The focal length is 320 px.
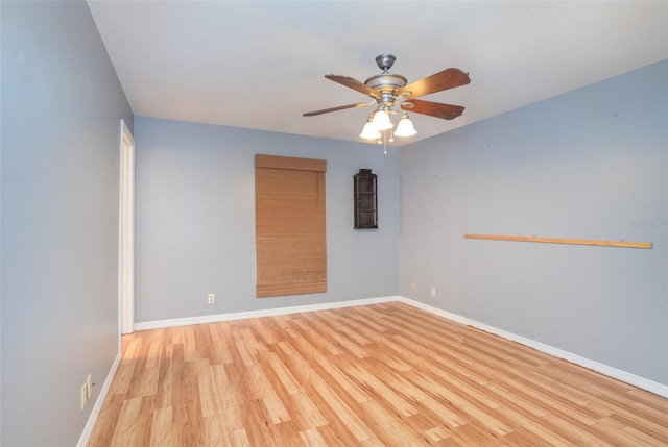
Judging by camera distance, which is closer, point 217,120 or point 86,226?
point 86,226

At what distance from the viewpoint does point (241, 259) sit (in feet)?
13.8

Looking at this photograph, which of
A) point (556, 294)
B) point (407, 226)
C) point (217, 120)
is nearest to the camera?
point (556, 294)

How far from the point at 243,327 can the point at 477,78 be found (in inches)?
139

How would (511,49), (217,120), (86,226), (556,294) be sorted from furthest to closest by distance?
1. (217,120)
2. (556,294)
3. (511,49)
4. (86,226)

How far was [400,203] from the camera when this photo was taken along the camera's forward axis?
5172 mm

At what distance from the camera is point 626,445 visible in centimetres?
184

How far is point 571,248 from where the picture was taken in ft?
9.76

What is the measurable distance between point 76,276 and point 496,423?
2570mm

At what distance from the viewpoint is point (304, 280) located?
4539 millimetres

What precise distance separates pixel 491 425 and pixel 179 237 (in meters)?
3.59

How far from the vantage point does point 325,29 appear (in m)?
2.03

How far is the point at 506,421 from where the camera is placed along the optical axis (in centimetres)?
204

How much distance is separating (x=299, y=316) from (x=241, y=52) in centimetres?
319

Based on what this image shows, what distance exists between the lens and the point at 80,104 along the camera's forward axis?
5.83 feet

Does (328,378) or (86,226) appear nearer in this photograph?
(86,226)

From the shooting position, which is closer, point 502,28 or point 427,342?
point 502,28

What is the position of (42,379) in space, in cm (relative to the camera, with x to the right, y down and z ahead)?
(-114, 61, 126)

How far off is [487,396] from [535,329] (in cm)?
130

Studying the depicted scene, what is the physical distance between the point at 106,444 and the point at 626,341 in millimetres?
3720

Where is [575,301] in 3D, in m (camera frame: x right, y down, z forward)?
(2.19, 0.71, 2.94)

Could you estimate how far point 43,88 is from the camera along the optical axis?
4.23 ft

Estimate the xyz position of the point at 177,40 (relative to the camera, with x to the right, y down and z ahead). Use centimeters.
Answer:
(-104, -123, 217)
